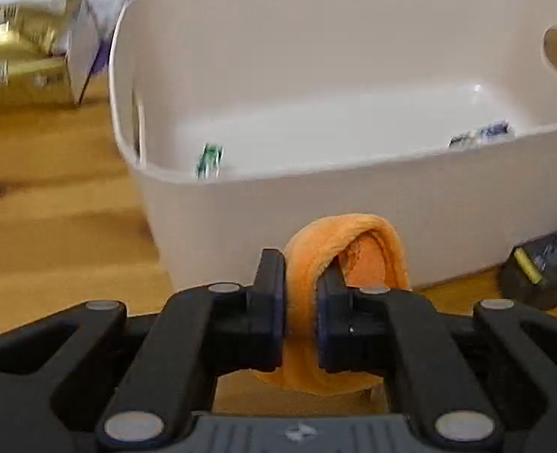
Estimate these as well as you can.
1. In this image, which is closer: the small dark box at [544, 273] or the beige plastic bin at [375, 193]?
The beige plastic bin.
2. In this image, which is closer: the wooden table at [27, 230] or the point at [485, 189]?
The point at [485, 189].
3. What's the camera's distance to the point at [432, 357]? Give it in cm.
8 cm.
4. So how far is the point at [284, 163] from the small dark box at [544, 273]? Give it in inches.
7 in.
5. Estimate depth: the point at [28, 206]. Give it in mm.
366 mm.
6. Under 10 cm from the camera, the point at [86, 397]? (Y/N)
Y.
